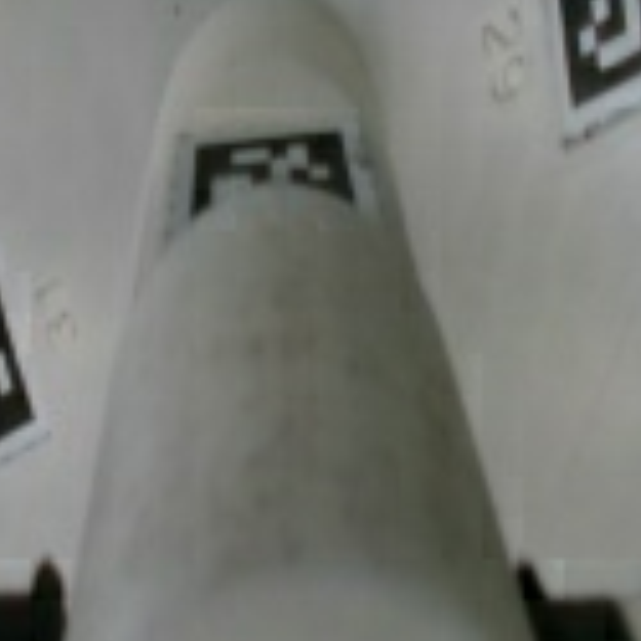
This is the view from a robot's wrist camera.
Estimate how far the surface at <576, 279> lies from the surface at <617, 443> in the physical scene. Reply in plain English.
The surface at <617, 443> and the surface at <576, 279> are 2.2 cm apart.

Range to the surface at <499, 433>? Reply in plain English.
The photo places the surface at <499, 433> at a depth of 16.1 cm.

From the surface at <499, 433>, how far is the surface at <115, 253>? Reply in plain English.
From the surface at <499, 433> to the surface at <115, 253> it is 7.6 cm.

Depth reading at the surface at <469, 120>? Reply in plain English.
In camera coordinates, the surface at <469, 120> has a depth of 14.5 cm.

What depth would a depth sensor at the camera report for the surface at <197, 23>? Reply in plain English.
The camera is separated from the surface at <197, 23> by 13.9 cm.

Find the depth of the surface at <617, 443>. Reply in plain English.
The depth at the surface at <617, 443> is 16.2 cm.

